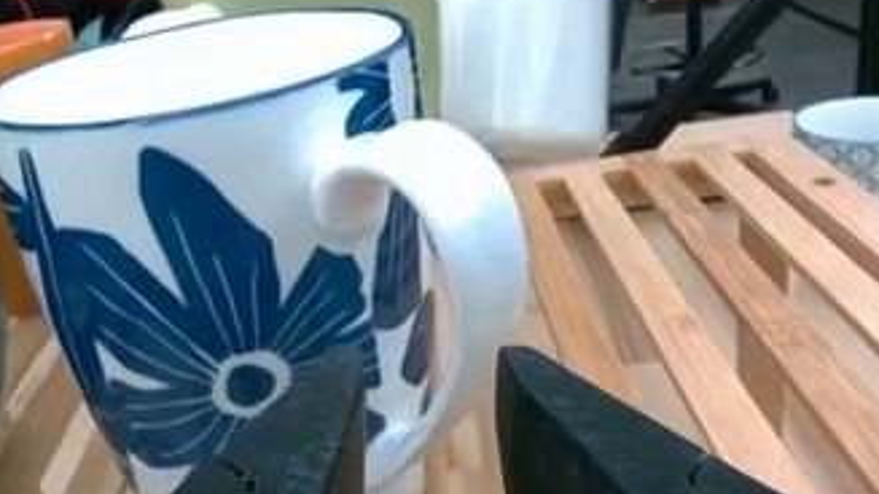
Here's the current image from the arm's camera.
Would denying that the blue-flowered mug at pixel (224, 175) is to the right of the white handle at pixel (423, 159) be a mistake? no
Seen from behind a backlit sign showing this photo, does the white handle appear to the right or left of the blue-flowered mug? left
